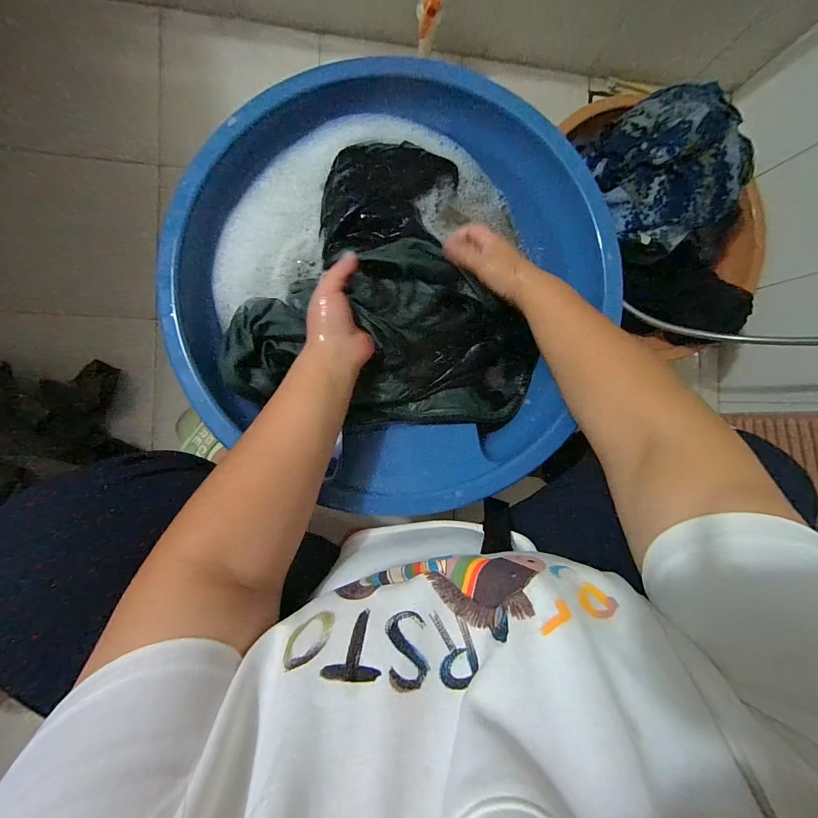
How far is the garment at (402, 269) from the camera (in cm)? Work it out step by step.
Opposite edges: (221, 349), (538, 351)
True span ~ 35.4 cm
Span in the image = sqrt((538 - 221)**2 + (351 - 349)**2) = 317 px
Focal length ~ 360 px
Depth = focal length * true span / span in the image = 360 * 35.4 / 317 = 40.2 cm
